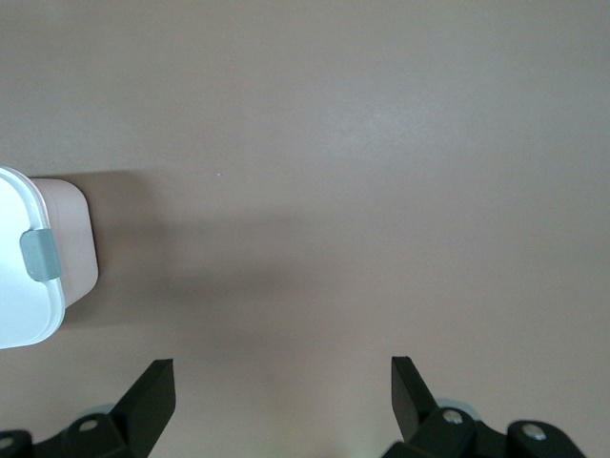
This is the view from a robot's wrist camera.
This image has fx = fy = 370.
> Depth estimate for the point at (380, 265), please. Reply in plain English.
I'd estimate 60.0 cm.
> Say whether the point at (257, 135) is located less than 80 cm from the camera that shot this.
yes
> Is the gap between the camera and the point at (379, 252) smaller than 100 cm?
yes
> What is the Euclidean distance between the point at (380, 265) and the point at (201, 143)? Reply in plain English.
The distance is about 34.5 cm.
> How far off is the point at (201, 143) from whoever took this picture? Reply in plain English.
Its depth is about 57.6 cm.
